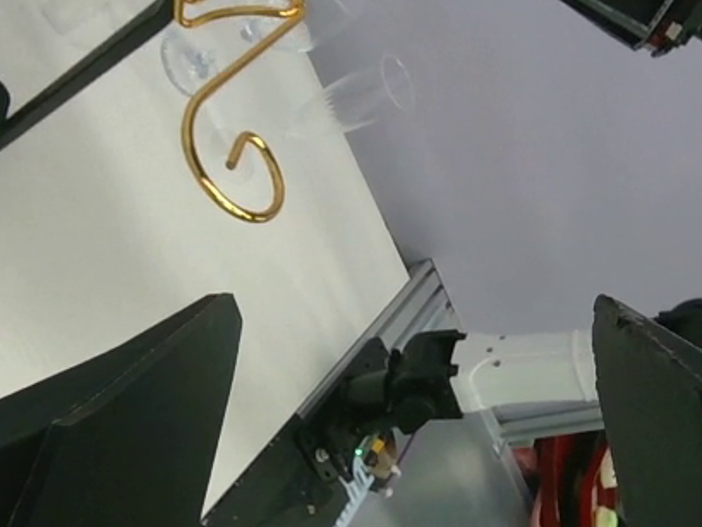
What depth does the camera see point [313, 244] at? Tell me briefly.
780 millimetres.
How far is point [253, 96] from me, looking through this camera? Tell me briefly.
Point [253, 96] sits about 757 millimetres away.
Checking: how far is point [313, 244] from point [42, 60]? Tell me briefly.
Just about 339 millimetres.
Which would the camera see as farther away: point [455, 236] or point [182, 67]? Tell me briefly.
It would be point [455, 236].
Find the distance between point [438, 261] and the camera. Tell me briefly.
I'd say 1002 millimetres.
